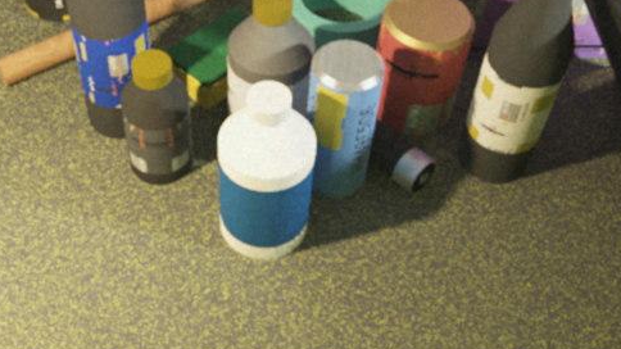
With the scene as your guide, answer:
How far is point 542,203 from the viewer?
0.718 metres

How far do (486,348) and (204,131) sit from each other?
11.62 inches

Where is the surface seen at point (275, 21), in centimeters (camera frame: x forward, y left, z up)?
(62.9, 2.6, 11.4)

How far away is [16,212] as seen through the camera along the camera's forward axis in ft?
2.216

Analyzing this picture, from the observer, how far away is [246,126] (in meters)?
0.582

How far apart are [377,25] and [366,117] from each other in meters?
0.170

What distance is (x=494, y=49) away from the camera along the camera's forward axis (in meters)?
0.637

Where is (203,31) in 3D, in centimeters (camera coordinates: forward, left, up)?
(77.1, 9.8, 13.1)

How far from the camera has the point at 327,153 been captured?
2.162 ft

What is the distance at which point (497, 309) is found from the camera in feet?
2.140

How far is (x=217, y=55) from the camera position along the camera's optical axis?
2.470 feet

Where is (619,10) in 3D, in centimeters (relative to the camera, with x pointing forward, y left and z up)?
(58.9, -21.0, 11.2)

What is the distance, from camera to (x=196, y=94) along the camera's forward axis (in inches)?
29.63

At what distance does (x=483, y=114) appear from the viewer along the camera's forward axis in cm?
68.0
